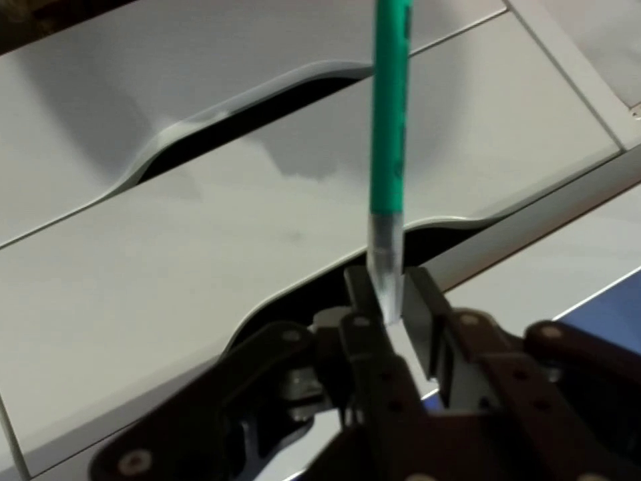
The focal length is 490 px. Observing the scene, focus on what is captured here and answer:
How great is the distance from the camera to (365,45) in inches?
11.06

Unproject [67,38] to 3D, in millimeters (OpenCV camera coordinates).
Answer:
(-144, -115, 273)

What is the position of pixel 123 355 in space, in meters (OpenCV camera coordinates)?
(-0.089, 0.052, 0.218)

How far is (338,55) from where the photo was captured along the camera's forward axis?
27.7 cm

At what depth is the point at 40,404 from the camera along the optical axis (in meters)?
0.209

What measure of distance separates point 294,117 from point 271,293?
0.320ft

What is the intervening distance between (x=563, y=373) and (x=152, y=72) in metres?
0.247

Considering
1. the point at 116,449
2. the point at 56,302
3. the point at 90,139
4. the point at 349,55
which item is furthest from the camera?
the point at 349,55

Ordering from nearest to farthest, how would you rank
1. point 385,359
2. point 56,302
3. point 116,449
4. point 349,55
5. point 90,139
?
point 116,449 < point 385,359 < point 56,302 < point 90,139 < point 349,55

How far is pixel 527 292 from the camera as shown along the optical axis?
0.749ft

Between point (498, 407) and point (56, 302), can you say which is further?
point (56, 302)

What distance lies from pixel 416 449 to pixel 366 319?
2.07 inches

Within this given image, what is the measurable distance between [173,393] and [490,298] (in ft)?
0.489

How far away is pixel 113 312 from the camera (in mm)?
224

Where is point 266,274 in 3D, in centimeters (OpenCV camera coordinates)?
(-2.6, 1.6, 23.4)

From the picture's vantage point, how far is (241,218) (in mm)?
243

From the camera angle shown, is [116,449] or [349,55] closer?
[116,449]

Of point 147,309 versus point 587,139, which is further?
point 587,139

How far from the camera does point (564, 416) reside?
86 millimetres

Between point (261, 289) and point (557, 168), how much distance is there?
0.166m

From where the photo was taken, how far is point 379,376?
97mm

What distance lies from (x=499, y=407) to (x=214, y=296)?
6.34 inches

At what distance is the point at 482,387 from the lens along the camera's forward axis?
10.0cm
